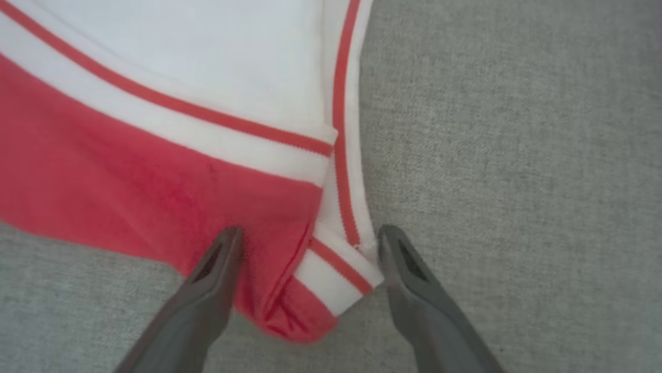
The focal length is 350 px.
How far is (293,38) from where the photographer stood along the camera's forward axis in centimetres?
11.6

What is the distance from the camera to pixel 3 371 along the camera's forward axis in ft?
0.301

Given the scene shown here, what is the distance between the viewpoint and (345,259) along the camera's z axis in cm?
10.1

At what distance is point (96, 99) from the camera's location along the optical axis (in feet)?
0.356

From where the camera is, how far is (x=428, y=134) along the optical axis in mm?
111

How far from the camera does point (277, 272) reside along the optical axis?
0.316 feet

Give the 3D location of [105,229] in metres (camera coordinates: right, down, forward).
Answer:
(-0.068, 0.013, 0.102)

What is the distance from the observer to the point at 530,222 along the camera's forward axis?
106 millimetres

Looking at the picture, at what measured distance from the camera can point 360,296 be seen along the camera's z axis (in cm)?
9.8

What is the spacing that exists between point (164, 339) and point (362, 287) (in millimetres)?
55

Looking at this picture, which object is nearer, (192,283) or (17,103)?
(192,283)

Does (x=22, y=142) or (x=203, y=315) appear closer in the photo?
(x=203, y=315)

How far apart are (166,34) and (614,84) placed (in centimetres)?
14.9

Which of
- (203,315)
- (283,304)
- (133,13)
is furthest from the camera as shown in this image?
(133,13)

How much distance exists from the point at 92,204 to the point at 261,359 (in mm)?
69

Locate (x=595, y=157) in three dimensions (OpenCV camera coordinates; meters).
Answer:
(0.084, -0.009, 0.112)

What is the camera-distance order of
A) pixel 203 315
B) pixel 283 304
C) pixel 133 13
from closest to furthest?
pixel 203 315 → pixel 283 304 → pixel 133 13

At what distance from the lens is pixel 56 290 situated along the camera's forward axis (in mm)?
97

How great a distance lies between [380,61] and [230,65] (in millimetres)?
48

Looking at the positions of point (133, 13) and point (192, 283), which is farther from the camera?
point (133, 13)

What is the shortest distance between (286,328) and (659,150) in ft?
0.435

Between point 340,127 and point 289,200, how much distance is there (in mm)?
28

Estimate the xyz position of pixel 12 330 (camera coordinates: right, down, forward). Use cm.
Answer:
(-9.6, 4.3, 9.4)
